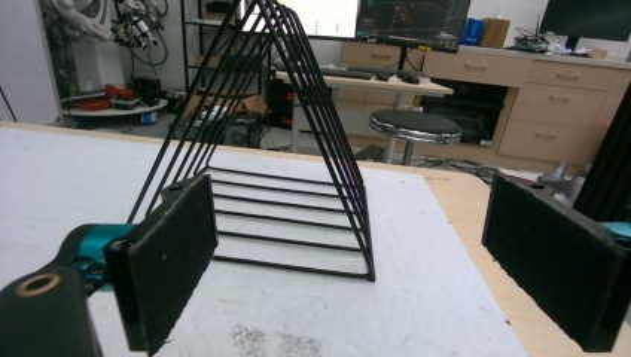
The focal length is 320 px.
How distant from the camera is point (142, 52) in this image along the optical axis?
3.095 metres

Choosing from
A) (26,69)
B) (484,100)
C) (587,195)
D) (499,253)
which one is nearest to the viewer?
(499,253)

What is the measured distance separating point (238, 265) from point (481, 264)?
0.705ft

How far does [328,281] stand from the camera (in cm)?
22.7

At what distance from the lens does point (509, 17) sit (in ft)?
8.280

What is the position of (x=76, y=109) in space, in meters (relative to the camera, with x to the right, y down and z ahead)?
(-1.779, -0.510, 2.390)

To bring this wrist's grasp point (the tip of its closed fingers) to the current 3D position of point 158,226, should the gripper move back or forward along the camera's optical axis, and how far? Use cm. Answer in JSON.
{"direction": "back", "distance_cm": 4.7}

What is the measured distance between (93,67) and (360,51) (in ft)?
6.809

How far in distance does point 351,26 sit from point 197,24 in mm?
1822

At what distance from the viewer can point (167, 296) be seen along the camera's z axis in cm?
6.8

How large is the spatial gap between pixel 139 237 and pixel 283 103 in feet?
9.543

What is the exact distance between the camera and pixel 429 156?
8.600ft

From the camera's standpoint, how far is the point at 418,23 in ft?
5.460

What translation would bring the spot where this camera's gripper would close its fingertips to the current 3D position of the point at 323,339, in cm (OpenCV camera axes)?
(-0.4, 8.6, 7.1)

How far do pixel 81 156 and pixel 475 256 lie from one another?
453 millimetres

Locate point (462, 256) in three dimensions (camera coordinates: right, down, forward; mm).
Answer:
(123, 66, 272)

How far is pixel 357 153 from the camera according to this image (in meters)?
2.424

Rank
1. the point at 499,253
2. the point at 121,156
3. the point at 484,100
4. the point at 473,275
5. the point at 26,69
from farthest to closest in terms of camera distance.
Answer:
the point at 484,100
the point at 26,69
the point at 121,156
the point at 473,275
the point at 499,253

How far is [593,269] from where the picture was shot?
6.6 centimetres

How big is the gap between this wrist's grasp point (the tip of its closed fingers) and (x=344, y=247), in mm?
158

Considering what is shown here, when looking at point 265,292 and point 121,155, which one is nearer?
point 265,292

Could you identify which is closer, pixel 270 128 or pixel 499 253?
pixel 499 253

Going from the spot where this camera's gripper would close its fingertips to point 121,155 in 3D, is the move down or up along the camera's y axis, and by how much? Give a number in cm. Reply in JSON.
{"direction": "up", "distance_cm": 3.5}

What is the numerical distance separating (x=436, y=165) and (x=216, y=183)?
2331mm

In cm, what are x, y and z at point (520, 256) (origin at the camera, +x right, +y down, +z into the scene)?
(5.6, 2.2, 8.8)

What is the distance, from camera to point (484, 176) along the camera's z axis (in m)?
2.312

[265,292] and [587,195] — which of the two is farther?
[587,195]
